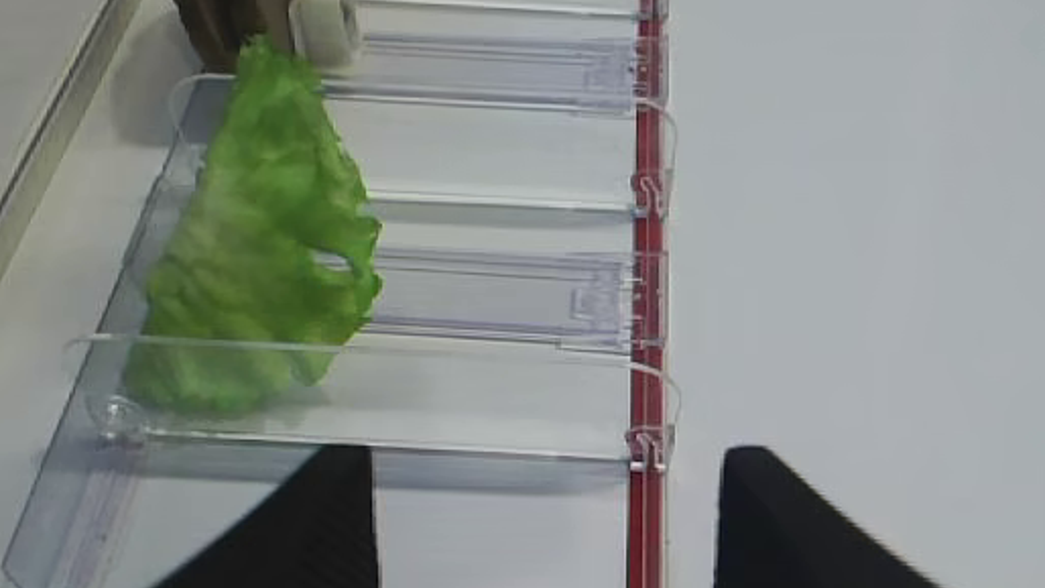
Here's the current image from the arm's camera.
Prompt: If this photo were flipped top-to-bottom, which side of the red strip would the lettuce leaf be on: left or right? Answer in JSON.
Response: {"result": "left"}

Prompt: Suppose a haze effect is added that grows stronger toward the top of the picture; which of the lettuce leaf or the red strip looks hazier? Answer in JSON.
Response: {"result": "the lettuce leaf"}

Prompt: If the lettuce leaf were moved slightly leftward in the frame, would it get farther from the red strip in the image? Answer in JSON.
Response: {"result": "yes"}

